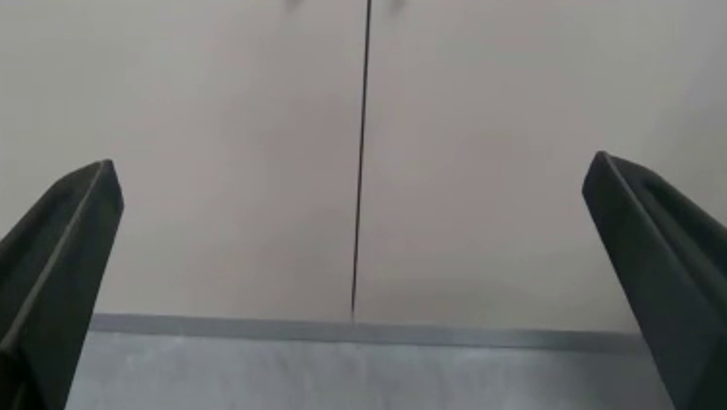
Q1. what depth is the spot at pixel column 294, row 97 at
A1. Approximately 46.2 cm.

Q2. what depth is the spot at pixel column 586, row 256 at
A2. Approximately 59.5 cm.

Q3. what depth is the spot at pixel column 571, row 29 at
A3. Approximately 43.3 cm.

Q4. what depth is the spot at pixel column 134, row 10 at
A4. Approximately 41.4 cm.

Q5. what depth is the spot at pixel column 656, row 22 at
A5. Approximately 43.1 cm.

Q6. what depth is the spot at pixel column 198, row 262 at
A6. Approximately 57.8 cm.

